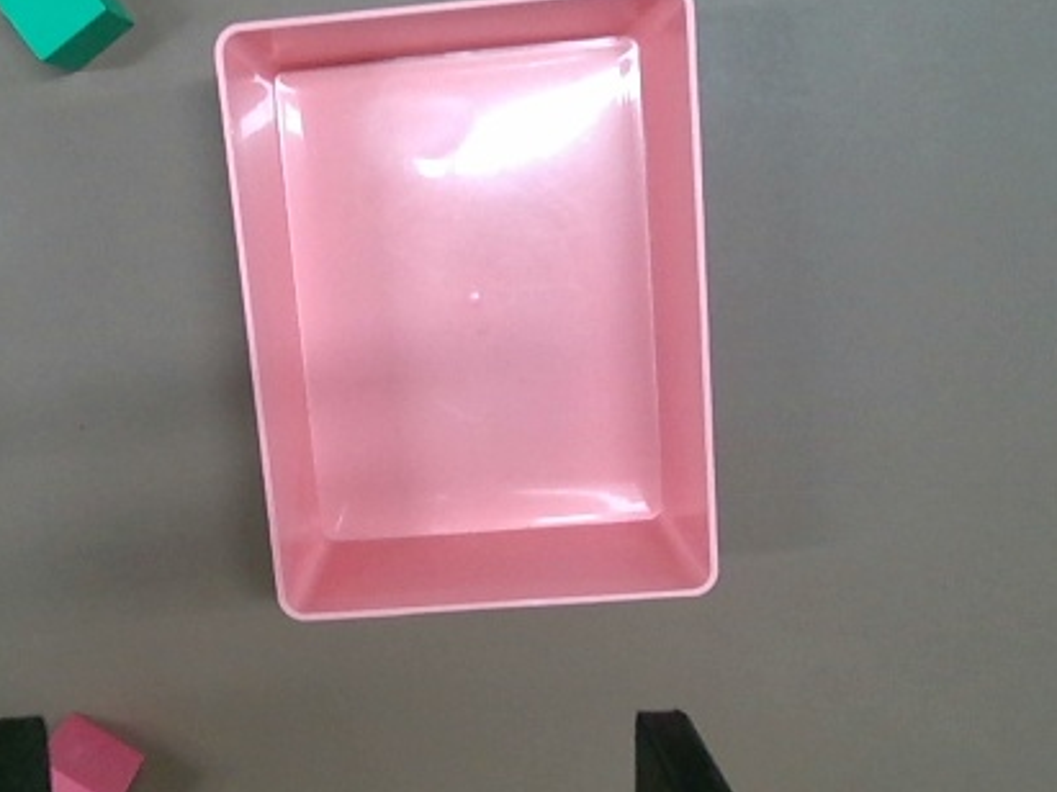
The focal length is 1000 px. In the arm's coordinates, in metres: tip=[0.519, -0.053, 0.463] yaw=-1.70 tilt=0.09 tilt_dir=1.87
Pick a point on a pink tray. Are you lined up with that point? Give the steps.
Pink tray: at (466, 579)
Going straight down, the gripper lands at: (447, 344)
Error right in the image ~ 0.013 m
Error up in the image ~ -0.127 m
Image right, in the arm's axes = (cos(yaw), sin(yaw)) = (cos(-1.70), sin(-1.70)) = (-0.129, -0.992)
Image up, in the arm's axes = (-sin(yaw), cos(yaw)) = (0.992, -0.129)
Move = error right * image right + error up * image up = 0.013 * (-0.129, -0.992) + (-0.127) * (0.992, -0.129) = (-0.128, 0.003) m
New position = tip + move = (0.519, -0.053) + (-0.128, 0.003) = (0.391, -0.050) m
Length of the move = sqrt((-0.128)**2 + 0.003**2) = 0.128 m
Lined up (within 0.02 m)? 0.128 >= 0.02, so no
